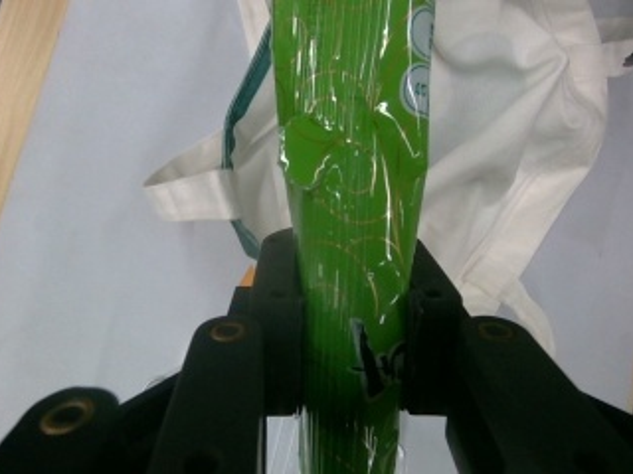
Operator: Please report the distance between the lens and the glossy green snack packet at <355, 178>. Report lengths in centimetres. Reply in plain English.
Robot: The range from the camera to the glossy green snack packet at <355, 178> is 7.9cm.
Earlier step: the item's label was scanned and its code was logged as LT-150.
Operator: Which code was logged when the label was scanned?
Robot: LT-150
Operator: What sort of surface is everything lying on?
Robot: It is a plain, pale grey surface.
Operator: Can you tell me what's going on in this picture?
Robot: A black gripper is holding a long, shiny green packet above a white fabric item with teal trim.
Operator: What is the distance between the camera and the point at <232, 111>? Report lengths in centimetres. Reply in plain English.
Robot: In this image, the depth of the point at <232, 111> is roughly 20.0cm.
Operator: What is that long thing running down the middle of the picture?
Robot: A shiny green plastic packet
